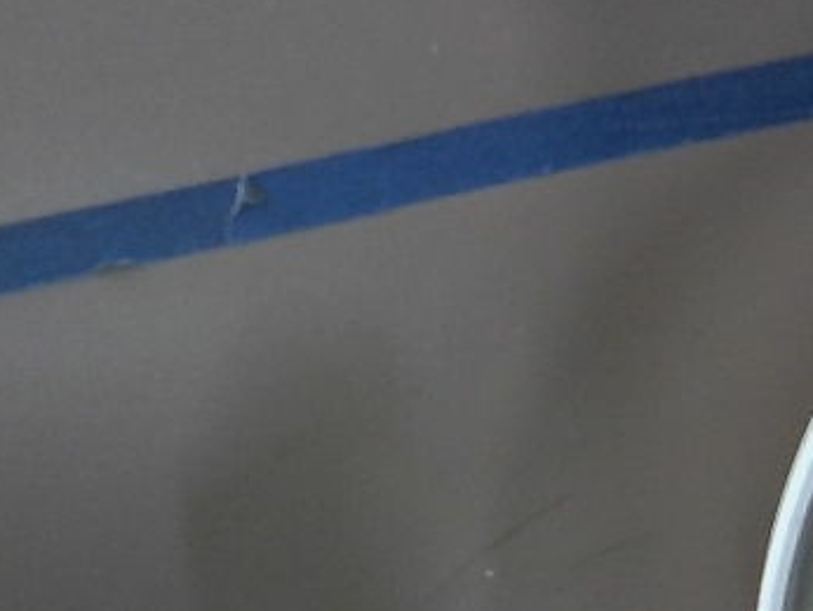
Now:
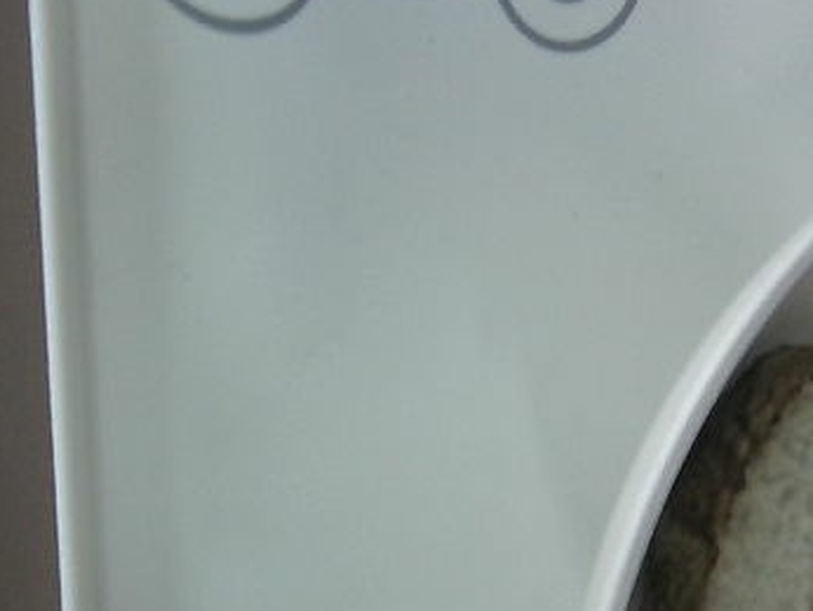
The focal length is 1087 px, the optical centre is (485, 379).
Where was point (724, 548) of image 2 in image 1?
moved
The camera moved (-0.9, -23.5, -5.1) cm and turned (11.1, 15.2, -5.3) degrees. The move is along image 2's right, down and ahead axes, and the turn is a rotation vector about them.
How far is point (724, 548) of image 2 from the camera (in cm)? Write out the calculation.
Match in image 1: it moved, so can't triangulate
Estimated depth: about 16.4 cm
